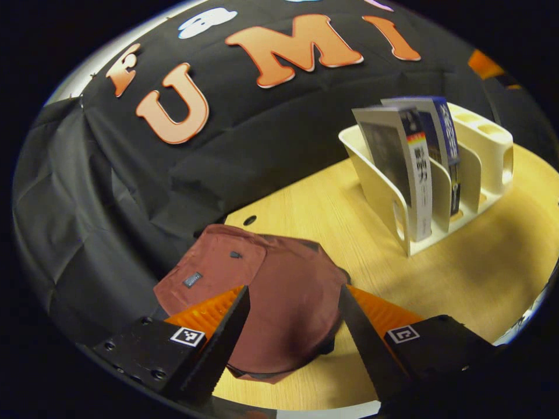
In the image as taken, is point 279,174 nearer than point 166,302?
No

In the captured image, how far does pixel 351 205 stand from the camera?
0.443 meters

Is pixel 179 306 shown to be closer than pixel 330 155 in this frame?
Yes

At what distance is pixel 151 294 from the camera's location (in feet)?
1.599

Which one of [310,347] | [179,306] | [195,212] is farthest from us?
[195,212]

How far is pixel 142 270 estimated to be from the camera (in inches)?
19.71

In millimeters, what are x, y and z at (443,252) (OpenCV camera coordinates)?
(266, 77, 207)

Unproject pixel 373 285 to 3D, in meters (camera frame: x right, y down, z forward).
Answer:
(0.147, 0.136, 0.245)

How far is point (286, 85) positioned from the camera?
0.456 metres

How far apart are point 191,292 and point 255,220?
368 mm

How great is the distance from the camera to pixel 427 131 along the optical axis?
20.5 cm

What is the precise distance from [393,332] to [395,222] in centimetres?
24.7

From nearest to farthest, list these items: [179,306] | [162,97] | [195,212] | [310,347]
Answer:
[310,347]
[179,306]
[162,97]
[195,212]

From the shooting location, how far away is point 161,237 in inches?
25.59

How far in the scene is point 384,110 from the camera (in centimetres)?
17.9

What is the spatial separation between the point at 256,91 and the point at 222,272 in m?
0.567

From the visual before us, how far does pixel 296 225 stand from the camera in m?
0.492

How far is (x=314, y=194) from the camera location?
581 millimetres

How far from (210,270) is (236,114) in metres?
0.512

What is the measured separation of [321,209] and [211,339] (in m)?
0.460

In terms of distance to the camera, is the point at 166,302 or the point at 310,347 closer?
the point at 310,347

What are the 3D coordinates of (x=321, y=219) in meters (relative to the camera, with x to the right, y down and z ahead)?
(0.105, 0.027, 0.462)

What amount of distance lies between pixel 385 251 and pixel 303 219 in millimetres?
255
